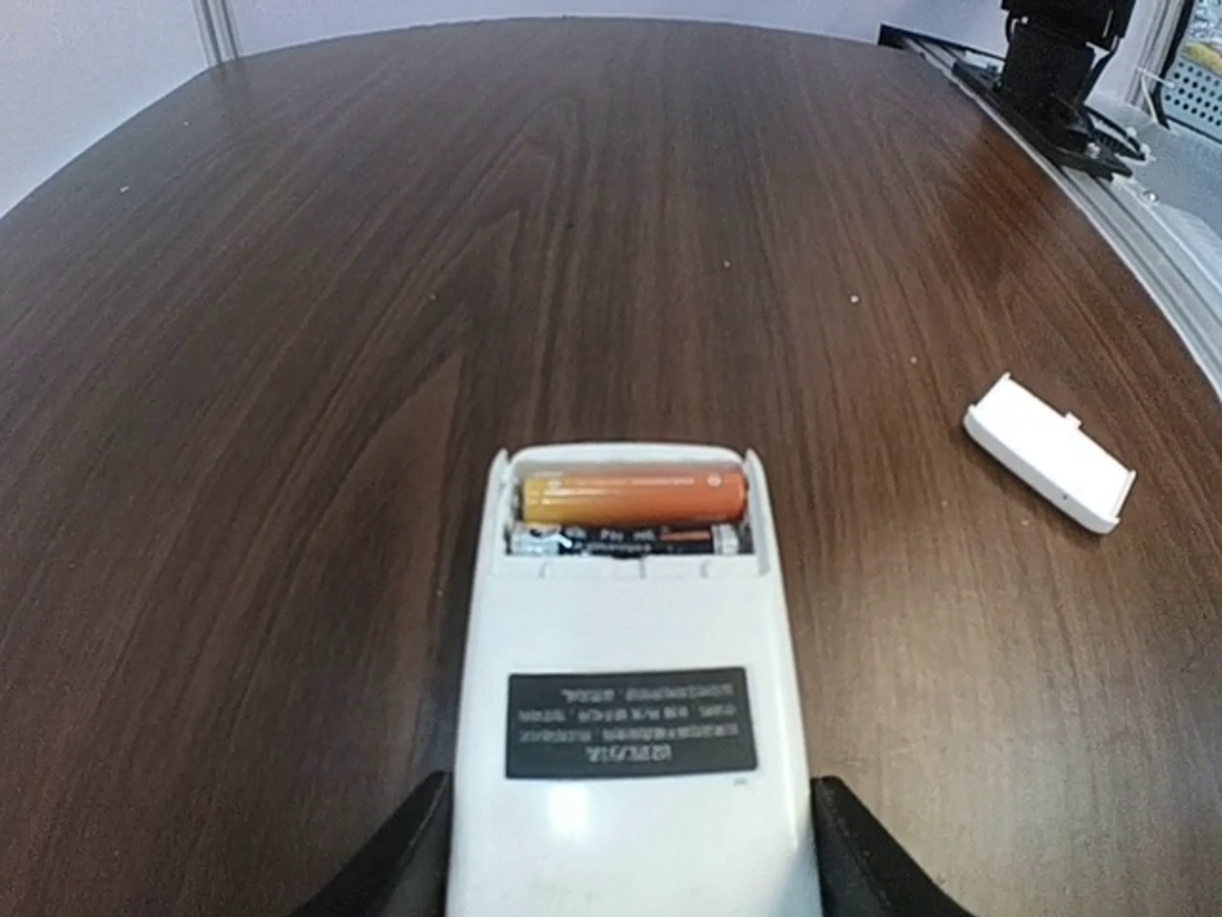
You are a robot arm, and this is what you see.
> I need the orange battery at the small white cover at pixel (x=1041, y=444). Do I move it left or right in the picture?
Right
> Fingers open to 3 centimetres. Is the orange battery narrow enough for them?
Yes
